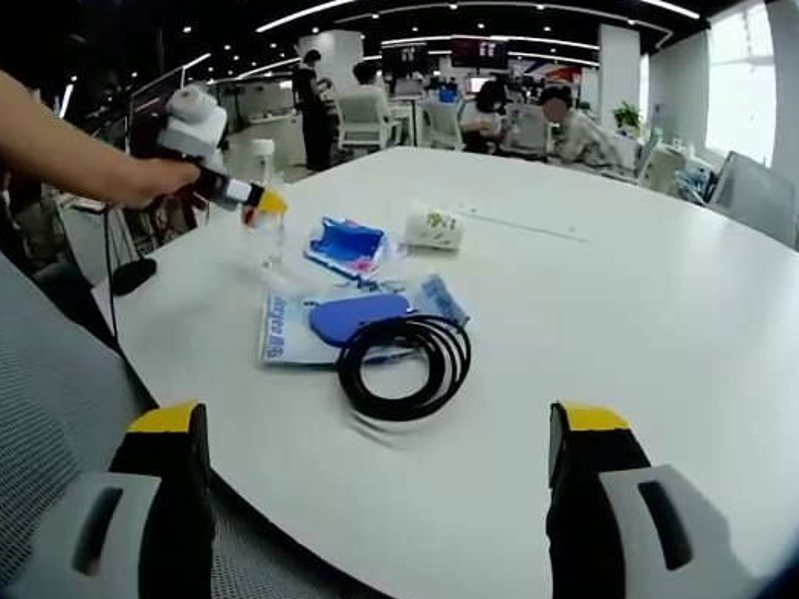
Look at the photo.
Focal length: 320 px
is the small white cup at (433, 226) over 3.7cm wide
Answer yes or no. Yes.
how long is the small white cup at (433, 226) actually, not in the image
(in centimeters) ~9cm.
how far away is the blue packet at (347, 243) from the camera in this shot
(in centimeters) ~48cm.
